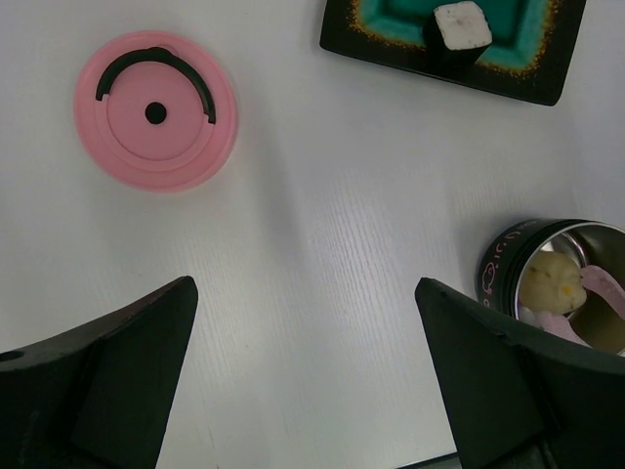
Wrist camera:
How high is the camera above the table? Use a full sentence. The lens's height over the table is 32.8 centimeters.
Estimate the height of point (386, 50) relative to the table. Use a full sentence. Relative to the table, the height of point (386, 50) is 1.8 centimeters.
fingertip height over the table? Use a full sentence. The fingertips are 18.2 centimeters off the table.
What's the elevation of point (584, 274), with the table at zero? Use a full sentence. Point (584, 274) is 2.3 centimeters above the table.
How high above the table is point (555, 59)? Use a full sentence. Relative to the table, the height of point (555, 59) is 2.1 centimeters.
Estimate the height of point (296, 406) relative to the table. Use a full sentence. Measured up from the table, point (296, 406) is at 0.0 centimeters.
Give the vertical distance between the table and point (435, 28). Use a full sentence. Measured up from the table, point (435, 28) is at 3.4 centimeters.
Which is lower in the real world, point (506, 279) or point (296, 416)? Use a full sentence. The one that's lower is point (296, 416).
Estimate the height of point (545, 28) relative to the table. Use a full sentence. Measured up from the table, point (545, 28) is at 1.7 centimeters.
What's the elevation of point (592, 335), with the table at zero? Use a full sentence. Point (592, 335) is 3.2 centimeters above the table.
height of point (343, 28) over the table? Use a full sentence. Measured up from the table, point (343, 28) is at 1.6 centimeters.
